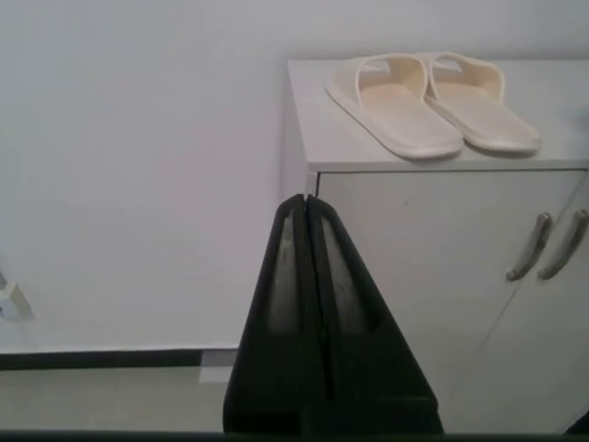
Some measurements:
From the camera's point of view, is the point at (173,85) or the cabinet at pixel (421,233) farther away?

The point at (173,85).

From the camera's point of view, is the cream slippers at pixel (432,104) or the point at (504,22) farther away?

The point at (504,22).

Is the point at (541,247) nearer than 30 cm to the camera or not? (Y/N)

N.

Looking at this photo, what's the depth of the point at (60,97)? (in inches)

~19.1 in.

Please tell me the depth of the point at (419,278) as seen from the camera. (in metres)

~0.386 m.

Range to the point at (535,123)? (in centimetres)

~37.7 cm.

